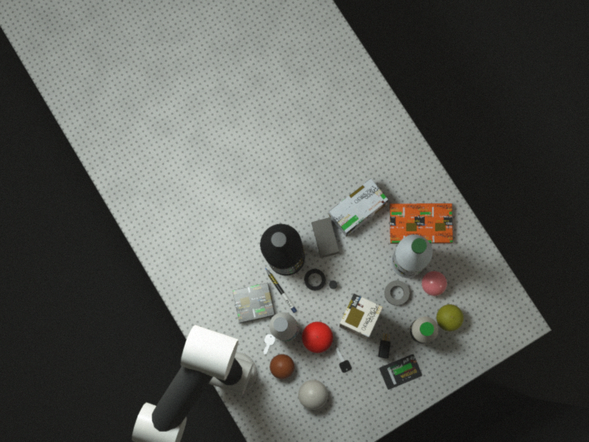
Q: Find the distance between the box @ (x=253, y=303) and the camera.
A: 2.16m.
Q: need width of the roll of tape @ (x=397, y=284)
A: 0.06m
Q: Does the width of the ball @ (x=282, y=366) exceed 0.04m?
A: Yes.
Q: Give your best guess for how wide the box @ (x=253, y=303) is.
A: Approximately 0.08m.
